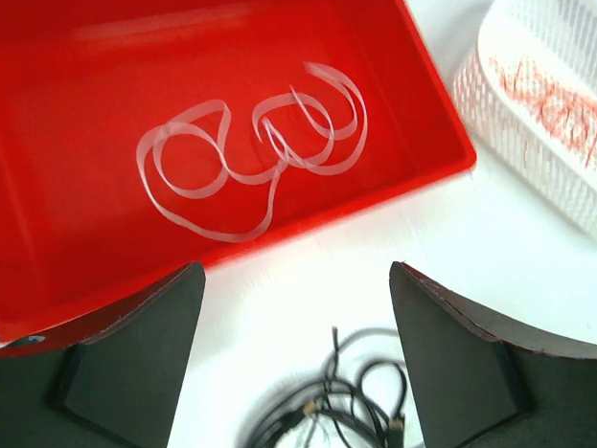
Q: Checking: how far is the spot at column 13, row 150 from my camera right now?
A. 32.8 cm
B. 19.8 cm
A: A. 32.8 cm
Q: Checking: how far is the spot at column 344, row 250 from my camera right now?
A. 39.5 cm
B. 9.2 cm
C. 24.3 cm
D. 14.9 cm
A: A. 39.5 cm
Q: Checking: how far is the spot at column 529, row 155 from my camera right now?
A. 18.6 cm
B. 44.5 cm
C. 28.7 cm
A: B. 44.5 cm
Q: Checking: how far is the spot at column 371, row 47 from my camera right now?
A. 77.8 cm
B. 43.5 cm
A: B. 43.5 cm
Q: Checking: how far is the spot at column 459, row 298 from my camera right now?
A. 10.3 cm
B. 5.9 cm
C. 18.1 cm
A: A. 10.3 cm
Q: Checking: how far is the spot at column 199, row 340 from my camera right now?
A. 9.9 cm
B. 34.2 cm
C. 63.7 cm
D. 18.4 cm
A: B. 34.2 cm
